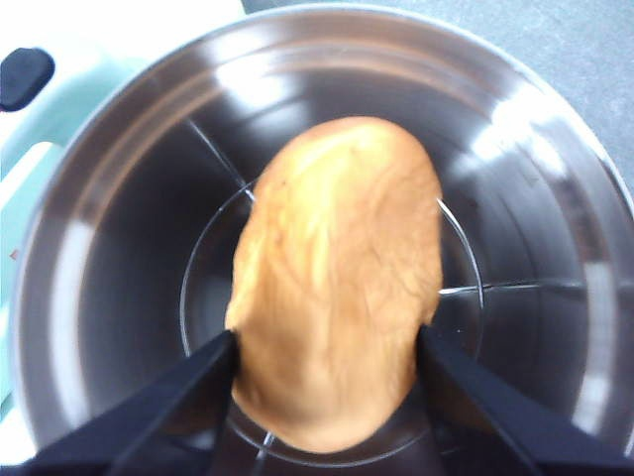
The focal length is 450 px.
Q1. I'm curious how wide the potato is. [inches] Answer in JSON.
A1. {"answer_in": 2}

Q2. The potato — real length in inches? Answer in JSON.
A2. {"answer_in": 3}

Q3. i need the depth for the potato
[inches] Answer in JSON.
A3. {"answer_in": 4}

